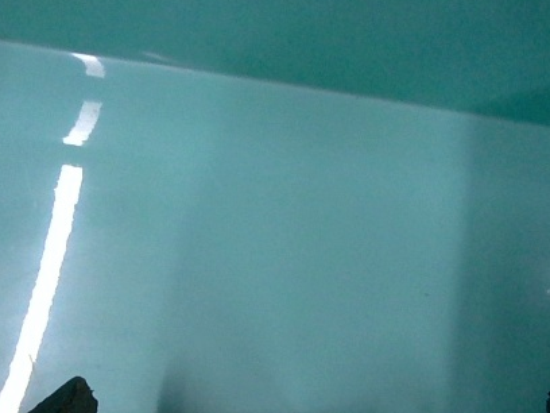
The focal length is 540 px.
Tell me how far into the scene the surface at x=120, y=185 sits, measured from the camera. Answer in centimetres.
Roughly 13.0 centimetres

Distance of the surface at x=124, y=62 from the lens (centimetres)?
Roughly 13.8 centimetres

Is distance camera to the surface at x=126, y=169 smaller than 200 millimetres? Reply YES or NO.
YES

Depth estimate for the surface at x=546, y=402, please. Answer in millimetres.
Roughly 95 millimetres

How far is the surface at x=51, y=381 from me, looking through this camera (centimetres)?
Roughly 12.0 centimetres

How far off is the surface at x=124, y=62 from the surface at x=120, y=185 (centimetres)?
Roughly 3.1 centimetres

